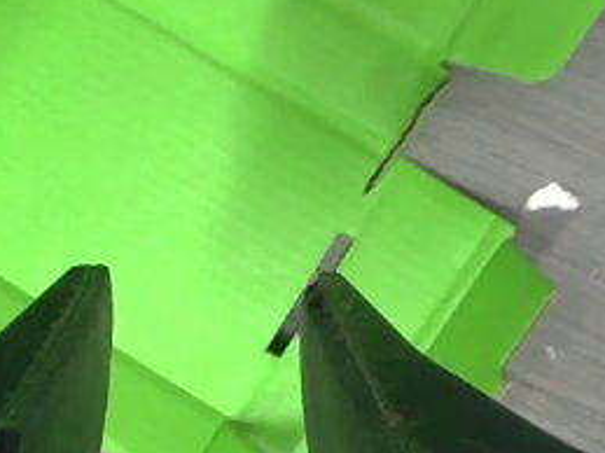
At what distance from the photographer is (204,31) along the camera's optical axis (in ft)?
0.741

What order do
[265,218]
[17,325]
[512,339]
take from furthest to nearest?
[265,218]
[512,339]
[17,325]

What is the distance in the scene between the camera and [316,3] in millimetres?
219

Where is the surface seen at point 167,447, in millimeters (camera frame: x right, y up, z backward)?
(-33, -54, -248)

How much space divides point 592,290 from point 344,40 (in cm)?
7.8

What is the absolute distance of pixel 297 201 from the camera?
0.771 feet

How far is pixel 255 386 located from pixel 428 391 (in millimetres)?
152

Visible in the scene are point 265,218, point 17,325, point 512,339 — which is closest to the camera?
point 17,325

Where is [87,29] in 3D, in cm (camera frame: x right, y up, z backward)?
(-5.0, 4.6, -23.0)

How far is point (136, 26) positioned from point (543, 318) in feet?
0.375

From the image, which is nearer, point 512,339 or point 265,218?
point 512,339

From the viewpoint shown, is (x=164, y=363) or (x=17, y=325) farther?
(x=164, y=363)

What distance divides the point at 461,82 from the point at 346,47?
26 mm

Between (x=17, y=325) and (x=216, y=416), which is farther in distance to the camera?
(x=216, y=416)

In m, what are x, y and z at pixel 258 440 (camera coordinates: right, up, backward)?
(-0.011, -0.052, -0.248)

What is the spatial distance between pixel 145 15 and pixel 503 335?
10.6 cm

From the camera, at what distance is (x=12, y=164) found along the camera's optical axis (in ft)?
0.789

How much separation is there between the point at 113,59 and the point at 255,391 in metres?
0.086

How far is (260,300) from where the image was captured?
24.3 cm

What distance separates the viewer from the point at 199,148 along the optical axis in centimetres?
23.7

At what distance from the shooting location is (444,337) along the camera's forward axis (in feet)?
0.755

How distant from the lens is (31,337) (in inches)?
4.39

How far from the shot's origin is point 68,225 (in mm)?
244
